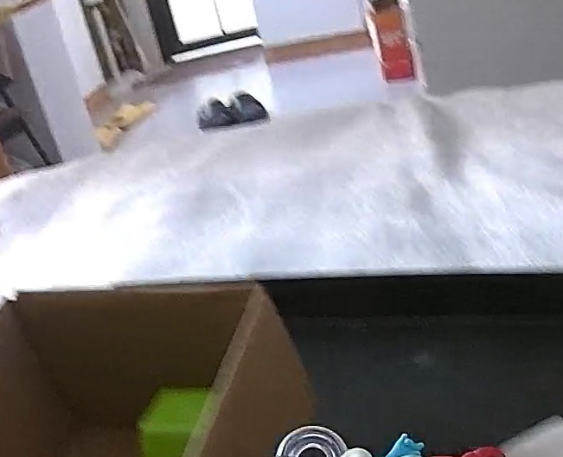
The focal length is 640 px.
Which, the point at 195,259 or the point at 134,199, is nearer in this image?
the point at 195,259

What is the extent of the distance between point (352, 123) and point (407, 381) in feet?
1.37

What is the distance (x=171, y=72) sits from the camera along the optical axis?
324.1 centimetres

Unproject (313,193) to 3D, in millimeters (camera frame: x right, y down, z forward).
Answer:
(28, -32, 576)

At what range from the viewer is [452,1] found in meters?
1.46

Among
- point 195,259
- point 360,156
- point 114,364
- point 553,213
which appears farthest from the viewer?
point 360,156

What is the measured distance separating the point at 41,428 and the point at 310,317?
171mm

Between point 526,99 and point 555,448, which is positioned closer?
point 555,448

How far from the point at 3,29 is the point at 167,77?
5.148 ft

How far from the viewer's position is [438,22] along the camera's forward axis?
1494 millimetres

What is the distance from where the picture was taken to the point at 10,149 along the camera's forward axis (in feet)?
5.71

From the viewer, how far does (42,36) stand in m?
1.84

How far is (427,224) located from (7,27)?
158.8cm

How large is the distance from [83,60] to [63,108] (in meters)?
1.22

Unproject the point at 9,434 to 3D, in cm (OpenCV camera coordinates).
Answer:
(-14.5, 10.1, 30.2)

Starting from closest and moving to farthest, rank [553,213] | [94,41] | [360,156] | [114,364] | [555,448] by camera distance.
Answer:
1. [555,448]
2. [114,364]
3. [553,213]
4. [360,156]
5. [94,41]

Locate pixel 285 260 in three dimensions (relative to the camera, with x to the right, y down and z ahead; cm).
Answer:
(0.3, 2.4, 48.7)

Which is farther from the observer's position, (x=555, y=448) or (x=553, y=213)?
(x=553, y=213)

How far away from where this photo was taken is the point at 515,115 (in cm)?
60.4

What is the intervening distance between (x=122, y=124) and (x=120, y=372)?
7.809 feet

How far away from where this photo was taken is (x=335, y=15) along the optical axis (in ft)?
8.82

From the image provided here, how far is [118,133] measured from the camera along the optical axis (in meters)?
2.51

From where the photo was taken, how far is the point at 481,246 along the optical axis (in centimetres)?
43.1
